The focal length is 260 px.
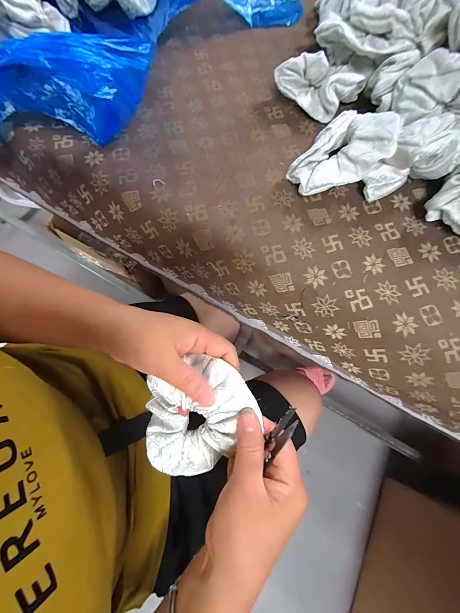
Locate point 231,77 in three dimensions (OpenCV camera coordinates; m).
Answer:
(0.002, -0.315, 0.356)

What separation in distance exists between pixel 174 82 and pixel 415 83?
0.29m

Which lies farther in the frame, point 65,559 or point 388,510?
point 388,510

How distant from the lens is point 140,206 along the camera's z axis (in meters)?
0.29

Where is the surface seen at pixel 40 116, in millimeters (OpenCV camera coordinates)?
(-227, -227, 309)

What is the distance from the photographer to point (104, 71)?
0.738 ft

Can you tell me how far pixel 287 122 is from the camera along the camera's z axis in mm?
331

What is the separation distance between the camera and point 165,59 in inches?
14.46

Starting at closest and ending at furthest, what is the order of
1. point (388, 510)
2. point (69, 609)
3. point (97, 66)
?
point (69, 609), point (97, 66), point (388, 510)

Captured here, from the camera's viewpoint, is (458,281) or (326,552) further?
(326,552)

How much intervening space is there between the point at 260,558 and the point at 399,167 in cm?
36.6

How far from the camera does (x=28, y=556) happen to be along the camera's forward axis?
0.15m

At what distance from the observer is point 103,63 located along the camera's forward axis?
0.22 metres

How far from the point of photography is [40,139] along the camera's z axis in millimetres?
306

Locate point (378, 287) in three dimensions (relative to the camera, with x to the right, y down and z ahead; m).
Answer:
(0.147, -0.019, 0.257)

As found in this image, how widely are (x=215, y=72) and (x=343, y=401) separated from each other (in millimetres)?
1041

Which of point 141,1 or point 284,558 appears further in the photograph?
point 284,558

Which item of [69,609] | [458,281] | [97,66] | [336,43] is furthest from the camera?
[336,43]

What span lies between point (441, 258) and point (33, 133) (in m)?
0.48

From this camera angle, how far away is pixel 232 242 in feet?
0.88

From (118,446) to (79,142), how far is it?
34.9cm

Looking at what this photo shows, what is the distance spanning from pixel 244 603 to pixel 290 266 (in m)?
0.26

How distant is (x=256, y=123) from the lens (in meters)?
0.33
